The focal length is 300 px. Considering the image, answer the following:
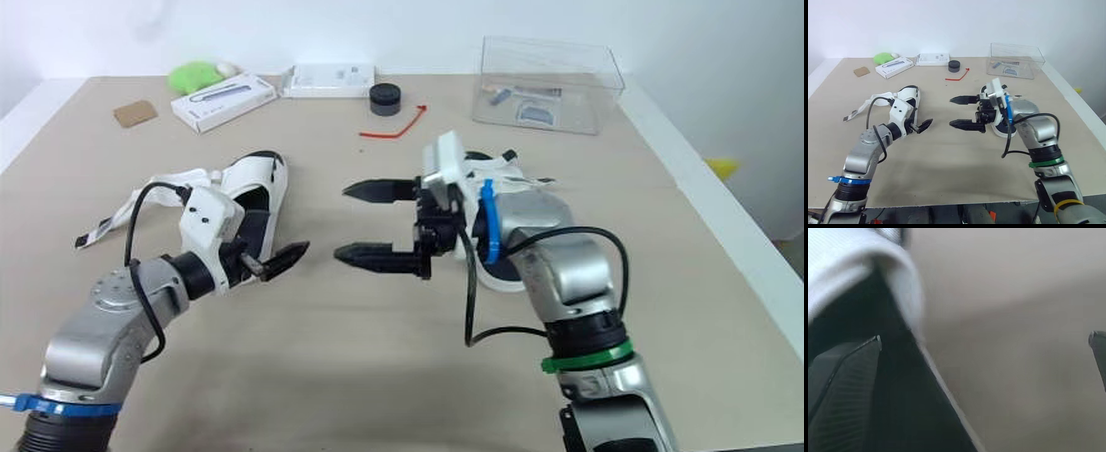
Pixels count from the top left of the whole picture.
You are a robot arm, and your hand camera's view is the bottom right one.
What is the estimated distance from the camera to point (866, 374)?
0.285 feet

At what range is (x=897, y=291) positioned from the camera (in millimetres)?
129

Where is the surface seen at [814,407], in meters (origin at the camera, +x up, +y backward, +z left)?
(-0.013, -0.060, 0.028)

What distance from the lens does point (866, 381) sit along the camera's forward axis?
8.7cm

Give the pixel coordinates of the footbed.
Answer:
(894, 422)

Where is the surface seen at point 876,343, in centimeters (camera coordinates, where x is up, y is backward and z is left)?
(-0.1, -9.9, 2.6)

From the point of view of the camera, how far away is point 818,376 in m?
0.069

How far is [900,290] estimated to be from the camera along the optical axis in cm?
12.9

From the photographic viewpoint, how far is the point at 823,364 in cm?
7.2

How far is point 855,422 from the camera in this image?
3.04 inches

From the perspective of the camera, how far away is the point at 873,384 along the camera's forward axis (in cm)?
9.4
